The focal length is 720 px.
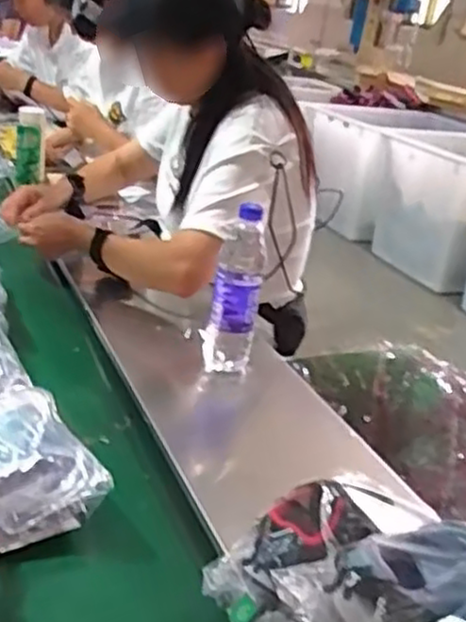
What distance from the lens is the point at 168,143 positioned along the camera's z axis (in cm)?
143.9

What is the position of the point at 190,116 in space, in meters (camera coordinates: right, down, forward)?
(-0.079, -0.351, 1.309)

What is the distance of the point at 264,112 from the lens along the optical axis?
1.19 metres

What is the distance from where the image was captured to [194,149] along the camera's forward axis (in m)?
1.26

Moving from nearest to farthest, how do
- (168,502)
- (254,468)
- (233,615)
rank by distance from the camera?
(233,615) → (168,502) → (254,468)

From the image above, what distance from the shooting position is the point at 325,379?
1319 mm

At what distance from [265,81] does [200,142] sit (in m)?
0.14

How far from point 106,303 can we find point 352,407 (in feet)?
1.68

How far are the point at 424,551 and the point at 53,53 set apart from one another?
7.997 feet

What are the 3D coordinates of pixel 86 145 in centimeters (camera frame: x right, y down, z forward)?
(-40.7, -45.7, 197.9)

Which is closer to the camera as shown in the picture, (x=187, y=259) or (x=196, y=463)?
(x=196, y=463)

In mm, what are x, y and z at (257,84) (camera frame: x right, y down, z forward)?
(39, -373, 1208)

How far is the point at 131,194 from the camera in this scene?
6.459 ft

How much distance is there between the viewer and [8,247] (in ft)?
4.65

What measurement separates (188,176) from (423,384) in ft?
1.87

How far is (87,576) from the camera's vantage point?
0.65 m

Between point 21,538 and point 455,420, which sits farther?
point 455,420

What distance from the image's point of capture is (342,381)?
130.8 centimetres

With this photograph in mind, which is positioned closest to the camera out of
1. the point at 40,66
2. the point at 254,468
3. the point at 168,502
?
the point at 168,502

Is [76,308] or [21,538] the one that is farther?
[76,308]

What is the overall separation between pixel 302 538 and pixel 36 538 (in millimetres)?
251

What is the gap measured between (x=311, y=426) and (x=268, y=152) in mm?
464

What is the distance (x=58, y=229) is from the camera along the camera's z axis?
120.8cm
